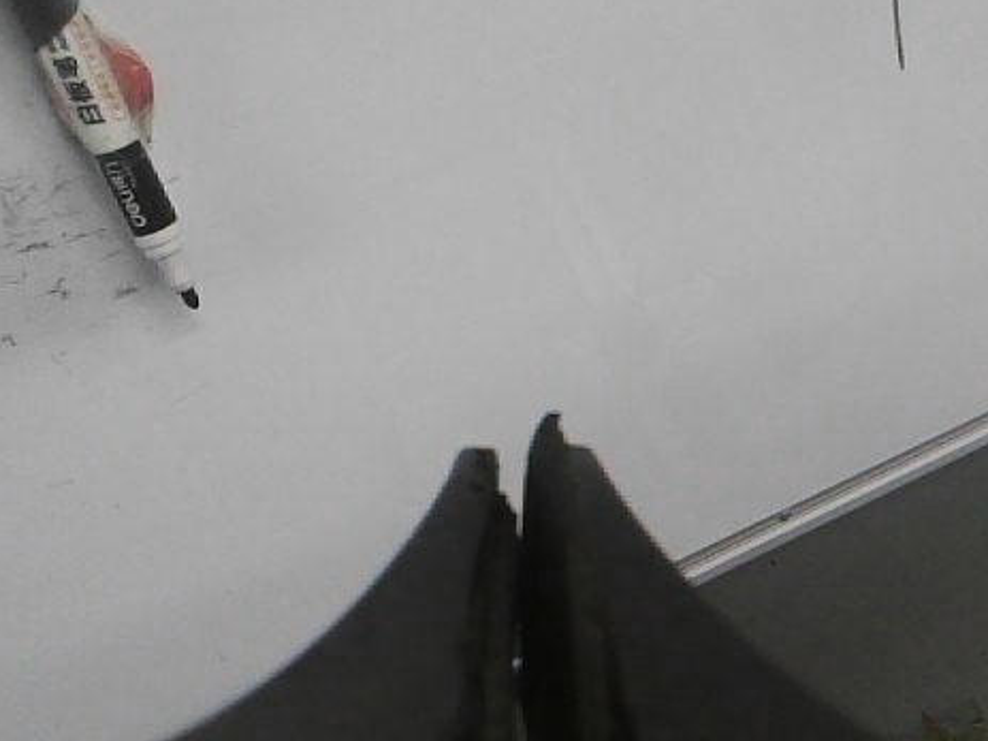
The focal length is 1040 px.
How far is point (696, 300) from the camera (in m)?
0.431
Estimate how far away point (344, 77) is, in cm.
35.0
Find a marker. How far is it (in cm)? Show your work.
Position in the image: (90, 69)
Opposite edges: (54, 103), (134, 54)
Span in the image = sqrt((134 - 54)^2 + (103 - 54)^2) = 94 px
Physical span ≈ 2.7 cm
Depth = focal length * physical span / span in the image = 1040 * 2.7 / 94 = 29.9 cm
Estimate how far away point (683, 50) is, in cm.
38.9
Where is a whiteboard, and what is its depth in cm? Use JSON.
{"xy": [540, 118], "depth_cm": 37.9}
